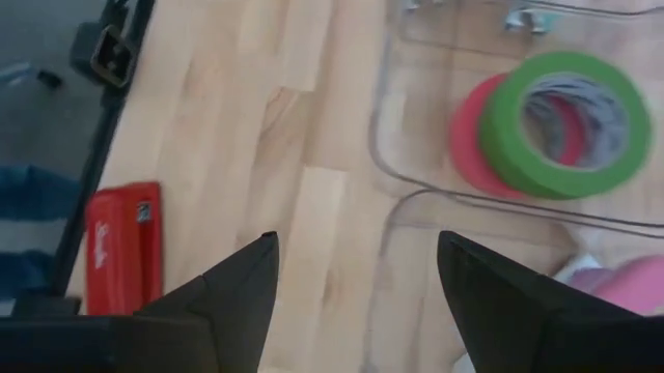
Q1. In which direction, leftward or rightward from the camera, would a sideways sweep of the red stapler at column 122, row 213 bring it into contact with the green tape at column 545, row 179?
A: rightward B: leftward
A1. A

Q2. Sweeping sideways from the photo's centre, which direction gets you to the green tape at column 545, row 179 before you hit the edge, left or right?
A: left B: right
A2. B

